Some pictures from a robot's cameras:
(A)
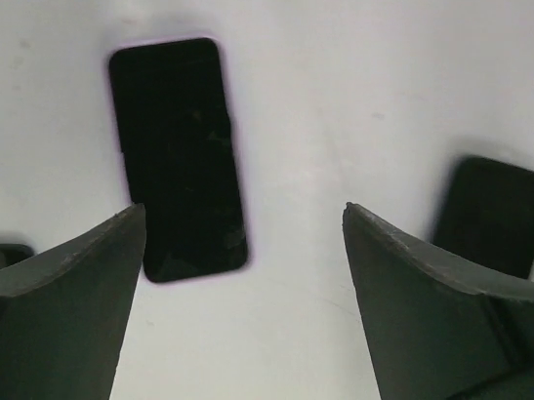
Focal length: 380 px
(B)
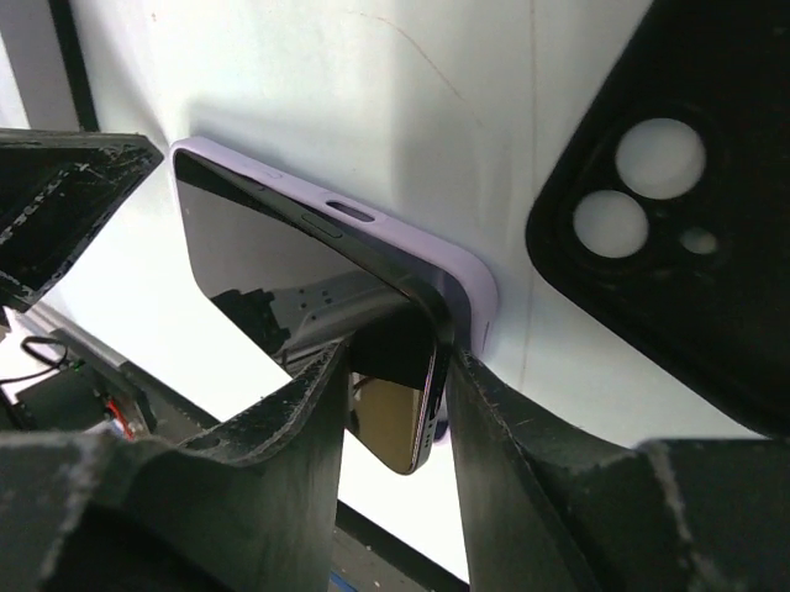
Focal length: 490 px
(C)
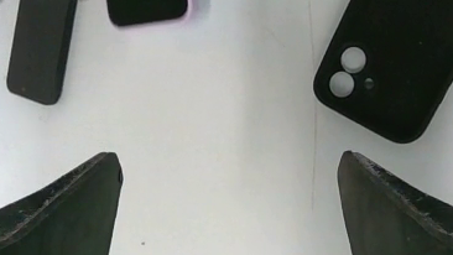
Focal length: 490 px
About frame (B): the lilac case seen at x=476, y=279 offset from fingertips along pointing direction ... 0.7 centimetres
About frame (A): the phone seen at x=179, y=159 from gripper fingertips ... 9.4 centimetres
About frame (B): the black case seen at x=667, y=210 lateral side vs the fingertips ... right
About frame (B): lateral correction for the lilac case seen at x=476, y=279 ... right 2.5 centimetres
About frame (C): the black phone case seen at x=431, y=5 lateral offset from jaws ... right 12.2 centimetres
